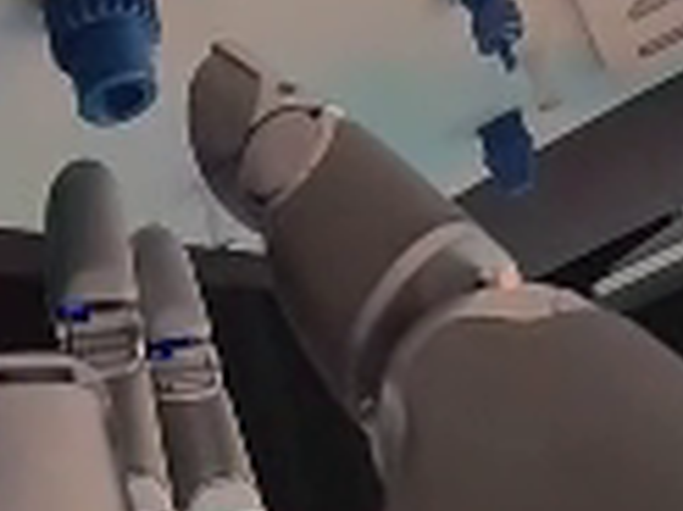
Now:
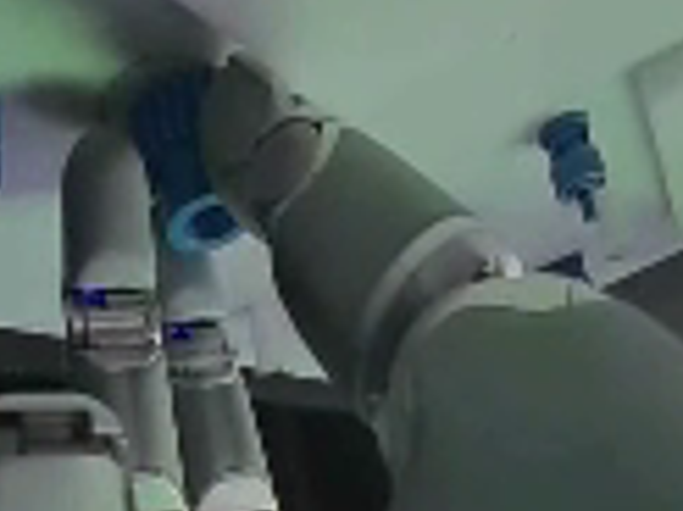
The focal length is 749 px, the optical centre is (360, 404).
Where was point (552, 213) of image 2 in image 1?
[480, 70]
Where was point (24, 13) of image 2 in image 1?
out of view
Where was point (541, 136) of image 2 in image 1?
out of view
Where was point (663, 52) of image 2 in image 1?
out of view
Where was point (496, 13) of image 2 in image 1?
out of view
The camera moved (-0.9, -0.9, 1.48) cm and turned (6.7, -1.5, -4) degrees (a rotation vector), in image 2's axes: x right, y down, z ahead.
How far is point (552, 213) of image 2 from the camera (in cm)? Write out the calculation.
Same point in image 1: (480, 70)
Lens distortion: too large to triangulate
Estimated depth ~ 22.9 cm
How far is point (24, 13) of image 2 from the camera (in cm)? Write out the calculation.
Same point in image 1: out of view, so can't triangulate
Estimated depth ~ 9.7 cm
